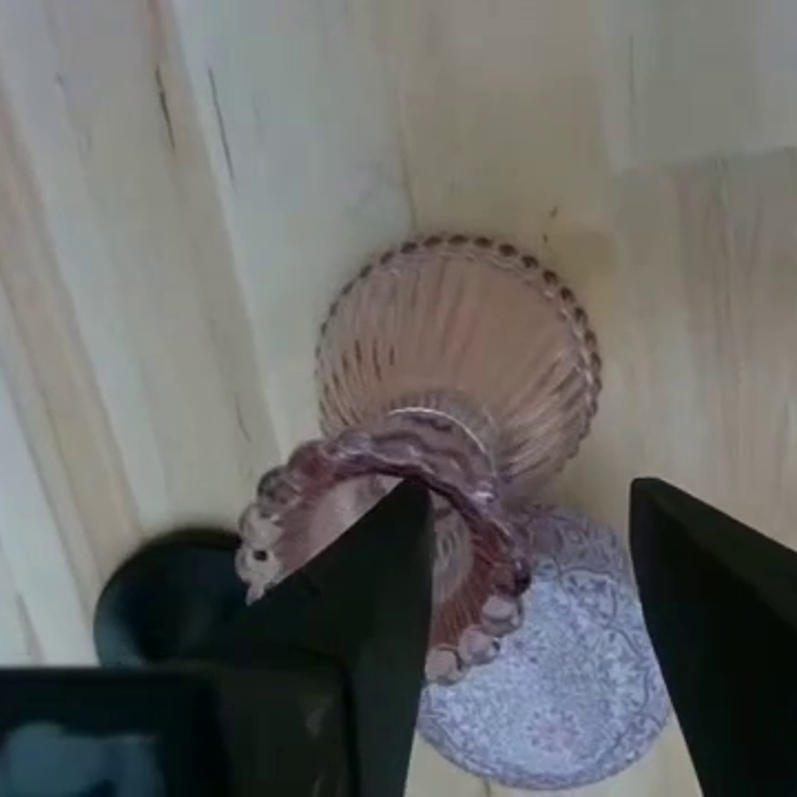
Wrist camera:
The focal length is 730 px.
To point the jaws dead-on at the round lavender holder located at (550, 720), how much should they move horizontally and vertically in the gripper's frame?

5 mm right, then 74 mm down.

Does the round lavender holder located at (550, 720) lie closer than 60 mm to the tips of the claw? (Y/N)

N.

